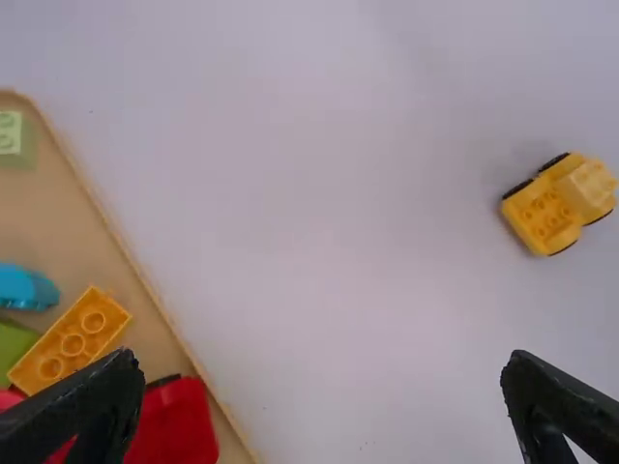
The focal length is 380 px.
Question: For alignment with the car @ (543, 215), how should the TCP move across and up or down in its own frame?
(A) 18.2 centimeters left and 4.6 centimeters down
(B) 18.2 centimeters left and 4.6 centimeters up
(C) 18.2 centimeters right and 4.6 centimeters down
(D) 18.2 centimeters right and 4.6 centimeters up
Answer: (C) 18.2 centimeters right and 4.6 centimeters down

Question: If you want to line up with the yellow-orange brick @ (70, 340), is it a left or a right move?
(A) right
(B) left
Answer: (B) left

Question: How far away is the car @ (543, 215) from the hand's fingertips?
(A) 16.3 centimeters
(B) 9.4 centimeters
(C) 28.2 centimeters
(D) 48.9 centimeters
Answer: (C) 28.2 centimeters

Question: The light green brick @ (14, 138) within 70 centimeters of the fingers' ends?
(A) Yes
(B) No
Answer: (A) Yes

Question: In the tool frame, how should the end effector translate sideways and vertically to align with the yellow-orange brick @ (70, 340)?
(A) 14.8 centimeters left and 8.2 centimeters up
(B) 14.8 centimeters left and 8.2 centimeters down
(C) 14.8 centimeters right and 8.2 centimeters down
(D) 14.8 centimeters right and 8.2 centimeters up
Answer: (B) 14.8 centimeters left and 8.2 centimeters down

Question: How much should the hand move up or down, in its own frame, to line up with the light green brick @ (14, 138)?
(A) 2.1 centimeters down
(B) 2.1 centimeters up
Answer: (B) 2.1 centimeters up

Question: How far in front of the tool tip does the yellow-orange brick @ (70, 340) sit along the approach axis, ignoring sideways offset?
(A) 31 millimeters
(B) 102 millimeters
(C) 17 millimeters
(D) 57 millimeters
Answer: (B) 102 millimeters

